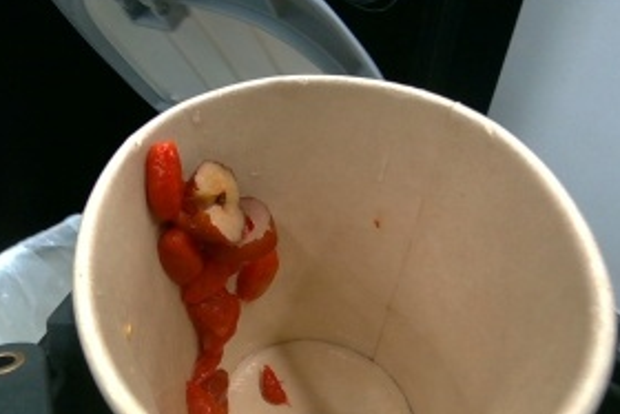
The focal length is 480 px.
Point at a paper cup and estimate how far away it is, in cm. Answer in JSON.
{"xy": [426, 326], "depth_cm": 13.0}
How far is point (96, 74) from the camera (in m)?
1.312
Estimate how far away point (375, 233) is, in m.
0.133
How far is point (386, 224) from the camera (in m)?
0.128
